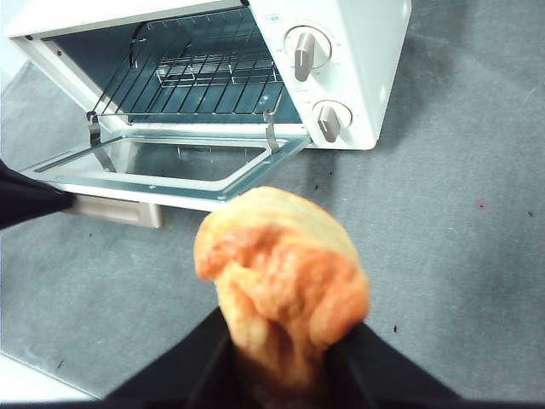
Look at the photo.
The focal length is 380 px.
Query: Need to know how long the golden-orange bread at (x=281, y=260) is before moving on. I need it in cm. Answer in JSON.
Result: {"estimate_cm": 4.9}
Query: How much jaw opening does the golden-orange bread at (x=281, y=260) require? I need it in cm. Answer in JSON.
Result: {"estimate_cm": 3.3}
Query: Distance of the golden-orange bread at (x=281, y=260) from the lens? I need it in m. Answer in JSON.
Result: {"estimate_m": 0.082}
